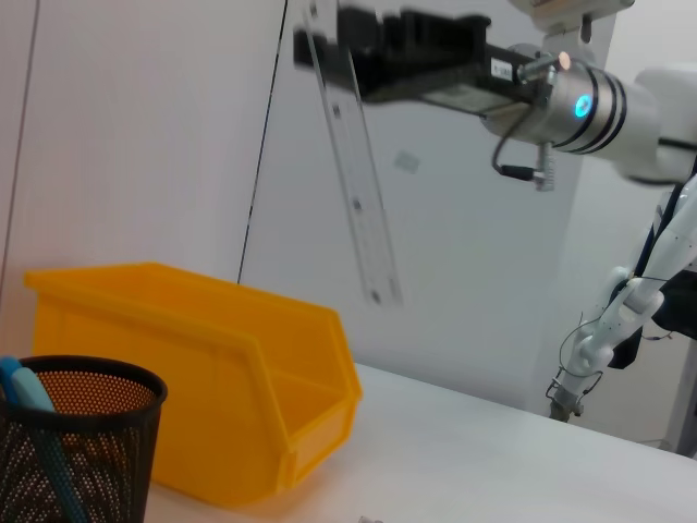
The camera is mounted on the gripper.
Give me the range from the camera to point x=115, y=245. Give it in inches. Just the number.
25.2
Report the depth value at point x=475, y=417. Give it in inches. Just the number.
28.4
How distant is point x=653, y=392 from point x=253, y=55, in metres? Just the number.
2.313
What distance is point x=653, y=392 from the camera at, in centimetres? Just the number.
257.1
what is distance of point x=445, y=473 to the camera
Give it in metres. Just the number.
0.563
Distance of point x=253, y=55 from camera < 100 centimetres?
Yes
